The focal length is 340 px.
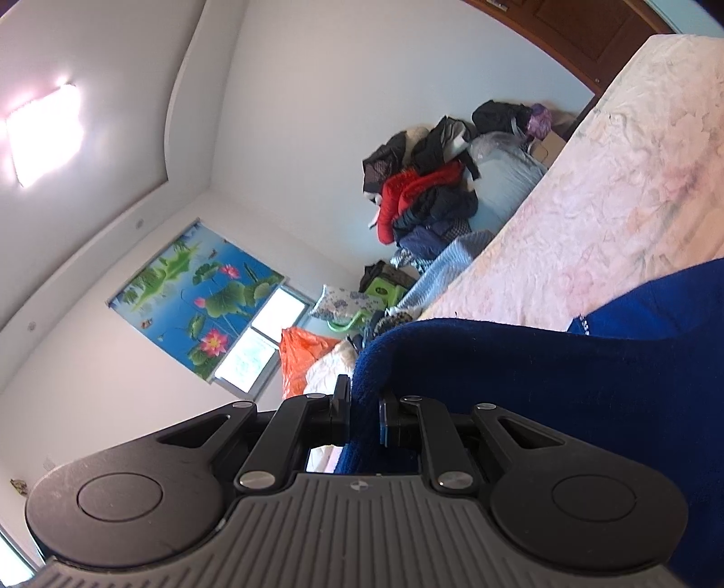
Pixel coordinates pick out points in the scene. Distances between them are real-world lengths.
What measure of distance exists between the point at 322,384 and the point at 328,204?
2.144 metres

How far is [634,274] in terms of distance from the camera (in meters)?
0.266

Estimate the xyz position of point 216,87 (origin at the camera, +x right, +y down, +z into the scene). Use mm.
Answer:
(-1258, -1924, 2386)

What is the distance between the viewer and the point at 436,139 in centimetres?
187.6

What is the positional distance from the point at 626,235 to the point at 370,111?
7.759ft

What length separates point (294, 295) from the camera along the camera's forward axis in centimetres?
310.8

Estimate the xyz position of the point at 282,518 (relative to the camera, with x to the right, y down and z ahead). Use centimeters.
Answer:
(-1.2, 3.5, 4.6)

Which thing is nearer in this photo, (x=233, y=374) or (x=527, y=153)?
(x=527, y=153)

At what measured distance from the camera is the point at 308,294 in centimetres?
315.1

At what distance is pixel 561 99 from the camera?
1626 millimetres

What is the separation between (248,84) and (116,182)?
139.9cm

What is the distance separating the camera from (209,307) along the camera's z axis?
8.890ft

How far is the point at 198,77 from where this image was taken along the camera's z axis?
6.942 feet

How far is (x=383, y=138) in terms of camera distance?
2.350 metres

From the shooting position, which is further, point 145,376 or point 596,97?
point 145,376

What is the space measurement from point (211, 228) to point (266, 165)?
84.6cm

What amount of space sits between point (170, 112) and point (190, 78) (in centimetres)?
32.5

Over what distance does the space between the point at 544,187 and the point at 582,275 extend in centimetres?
32.1

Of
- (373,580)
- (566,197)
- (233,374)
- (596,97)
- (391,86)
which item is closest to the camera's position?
(373,580)

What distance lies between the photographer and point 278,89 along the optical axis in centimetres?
234.7

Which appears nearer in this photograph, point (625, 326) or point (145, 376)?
point (625, 326)

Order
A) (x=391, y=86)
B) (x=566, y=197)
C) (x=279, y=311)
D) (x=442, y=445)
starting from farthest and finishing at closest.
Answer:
(x=279, y=311) → (x=391, y=86) → (x=566, y=197) → (x=442, y=445)

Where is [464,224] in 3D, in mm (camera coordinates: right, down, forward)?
(610, -449, 1836)
